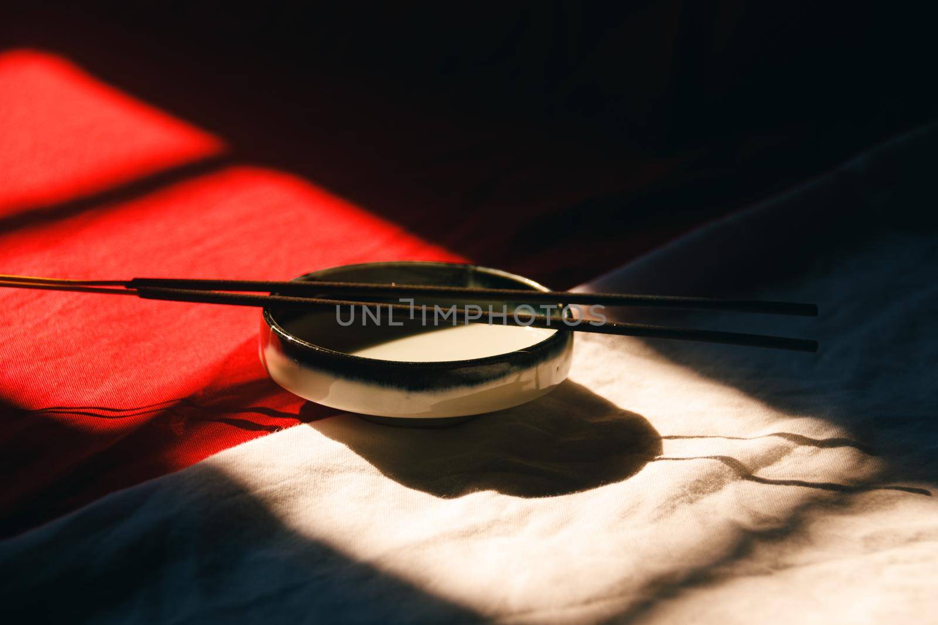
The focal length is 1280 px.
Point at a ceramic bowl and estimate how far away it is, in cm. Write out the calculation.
Location: (406, 379)
Opposite edges: (260, 346), (570, 365)
Size in the image = sqrt((570 - 260)^2 + (365 - 346)^2) = 311 px
Actual size ≈ 10.3 cm
Depth = focal length * actual size / size in the image = 1280 * 10.3 / 311 = 42.4 cm
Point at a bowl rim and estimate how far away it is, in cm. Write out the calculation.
Location: (420, 365)
Opposite edges: (265, 320), (567, 331)
Size in the image = sqrt((567 - 265)^2 + (331 - 320)^2) = 302 px
Actual size ≈ 10.2 cm
Depth = focal length * actual size / size in the image = 1280 * 10.2 / 302 = 43.2 cm
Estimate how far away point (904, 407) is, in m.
0.488
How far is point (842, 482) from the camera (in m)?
0.438
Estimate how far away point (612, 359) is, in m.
0.525
